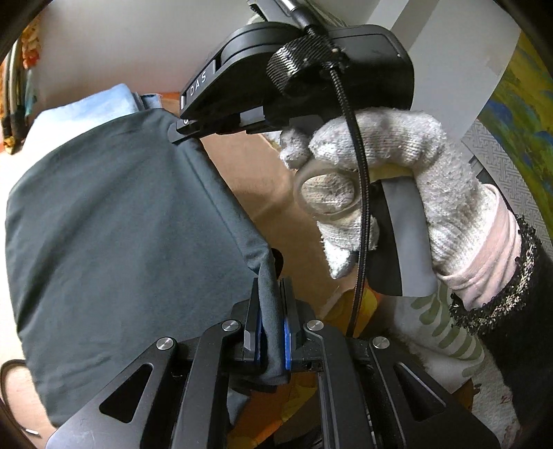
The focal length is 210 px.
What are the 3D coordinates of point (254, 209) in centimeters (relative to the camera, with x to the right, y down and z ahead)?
(-2.3, -2.6, 26.9)

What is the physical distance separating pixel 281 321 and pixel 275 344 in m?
0.011

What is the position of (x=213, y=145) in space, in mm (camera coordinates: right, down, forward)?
(-99, -140, 327)

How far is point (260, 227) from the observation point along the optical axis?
0.831ft

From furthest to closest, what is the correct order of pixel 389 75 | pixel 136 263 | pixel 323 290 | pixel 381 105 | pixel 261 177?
pixel 261 177, pixel 323 290, pixel 136 263, pixel 381 105, pixel 389 75

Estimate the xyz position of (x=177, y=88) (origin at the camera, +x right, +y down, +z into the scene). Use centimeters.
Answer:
(-25.7, -38.0, 44.0)

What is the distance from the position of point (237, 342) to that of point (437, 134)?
12.4 cm

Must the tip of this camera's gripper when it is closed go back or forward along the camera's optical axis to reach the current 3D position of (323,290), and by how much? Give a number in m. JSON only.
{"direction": "forward", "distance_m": 0.099}

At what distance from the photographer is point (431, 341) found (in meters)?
0.269

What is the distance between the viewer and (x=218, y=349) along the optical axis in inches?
2.60

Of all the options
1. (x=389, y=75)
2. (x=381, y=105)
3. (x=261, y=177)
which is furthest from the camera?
(x=261, y=177)

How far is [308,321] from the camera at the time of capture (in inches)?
3.34

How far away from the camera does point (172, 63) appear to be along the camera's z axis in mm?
366

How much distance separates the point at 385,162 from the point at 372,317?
24.0cm

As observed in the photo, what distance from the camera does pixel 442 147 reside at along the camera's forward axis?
68 millimetres

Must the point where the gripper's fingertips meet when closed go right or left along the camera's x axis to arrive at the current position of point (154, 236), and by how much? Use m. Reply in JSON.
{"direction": "left", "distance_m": 0.090}

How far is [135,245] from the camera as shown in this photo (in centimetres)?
13.9

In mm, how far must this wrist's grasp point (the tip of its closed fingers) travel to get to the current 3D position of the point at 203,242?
57

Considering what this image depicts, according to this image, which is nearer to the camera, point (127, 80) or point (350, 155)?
point (350, 155)

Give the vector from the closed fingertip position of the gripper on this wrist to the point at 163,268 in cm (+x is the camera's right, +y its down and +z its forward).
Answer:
(-7.8, -0.7, 0.5)

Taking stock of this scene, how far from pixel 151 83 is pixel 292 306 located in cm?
58.4

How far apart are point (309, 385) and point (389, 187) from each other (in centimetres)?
18.0

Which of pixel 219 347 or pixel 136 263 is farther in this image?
pixel 136 263

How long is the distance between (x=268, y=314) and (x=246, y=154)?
305 mm

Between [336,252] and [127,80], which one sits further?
[127,80]

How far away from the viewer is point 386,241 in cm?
9.8

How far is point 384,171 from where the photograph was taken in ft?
0.284
